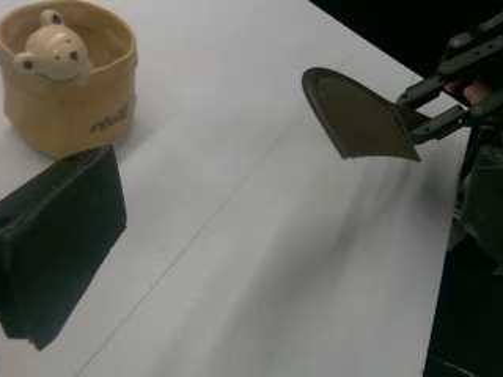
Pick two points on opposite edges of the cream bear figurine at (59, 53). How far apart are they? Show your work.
Physical size ~ 2.9 cm
Edge pixels: (44, 78), (73, 31)
Size in pixels = sqrt((73 - 44)**2 + (78 - 31)**2) = 55 px
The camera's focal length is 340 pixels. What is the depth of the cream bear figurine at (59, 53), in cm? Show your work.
Distance = focal length * physical size / size in pixels = 340 * 2.9 / 55 = 17.9 cm
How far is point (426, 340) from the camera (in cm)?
27.5
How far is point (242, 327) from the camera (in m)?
0.23
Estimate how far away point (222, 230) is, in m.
0.26
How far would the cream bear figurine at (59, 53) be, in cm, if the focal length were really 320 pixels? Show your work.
Distance = focal length * physical size / size in pixels = 320 * 2.9 / 55 = 16.9 cm
